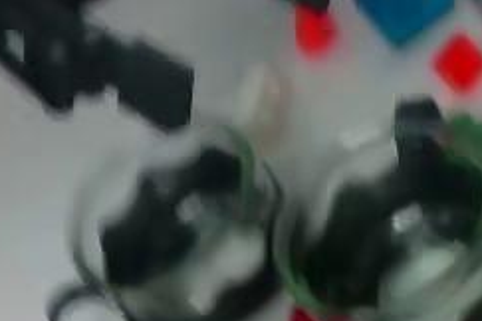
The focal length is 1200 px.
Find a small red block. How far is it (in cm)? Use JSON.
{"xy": [461, 64], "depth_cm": 44.9}
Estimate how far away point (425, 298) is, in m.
0.35
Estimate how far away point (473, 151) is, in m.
0.38
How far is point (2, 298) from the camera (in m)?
0.50
